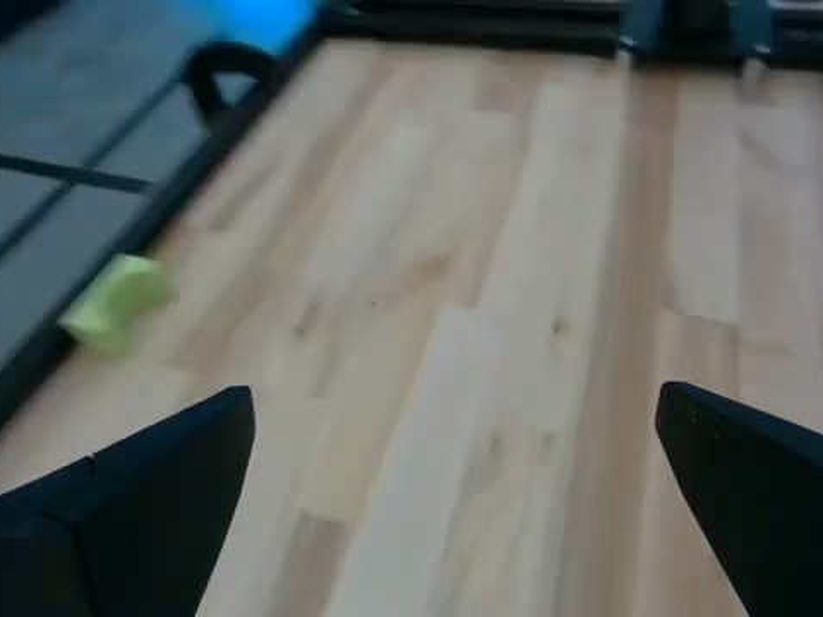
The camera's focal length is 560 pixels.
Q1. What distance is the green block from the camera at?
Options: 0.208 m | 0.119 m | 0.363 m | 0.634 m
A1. 0.363 m

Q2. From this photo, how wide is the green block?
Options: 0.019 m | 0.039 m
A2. 0.039 m

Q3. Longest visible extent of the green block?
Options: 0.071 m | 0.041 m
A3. 0.071 m

